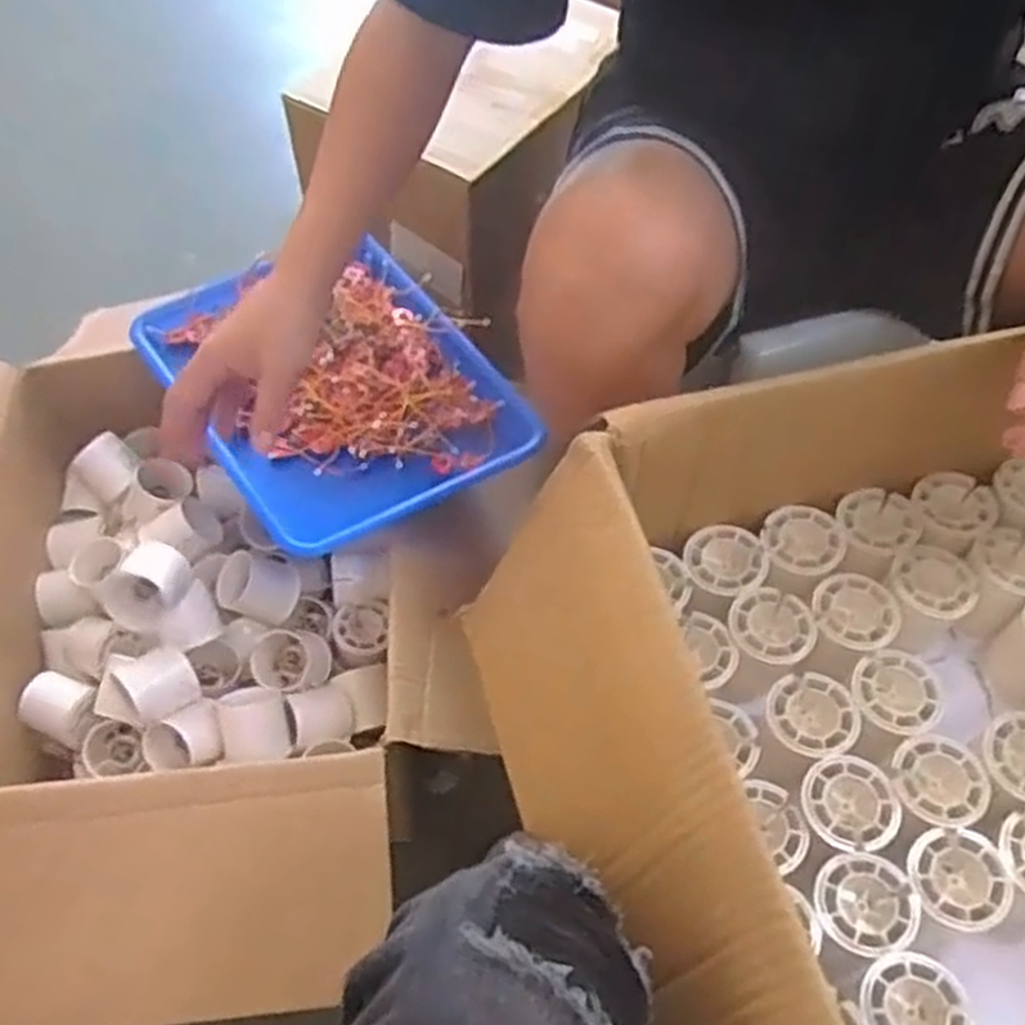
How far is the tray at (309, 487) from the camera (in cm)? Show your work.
Edges: (239, 273), (414, 518)
Physical size ~ 26.6 cm
Apparent size = sqrt((414 - 239)**2 + (518 - 273)**2) = 301 px
Focal length ~ 970 px
Distance from the camera = focal length * physical size / apparent size = 970 * 26.6 / 301 = 85.7 cm
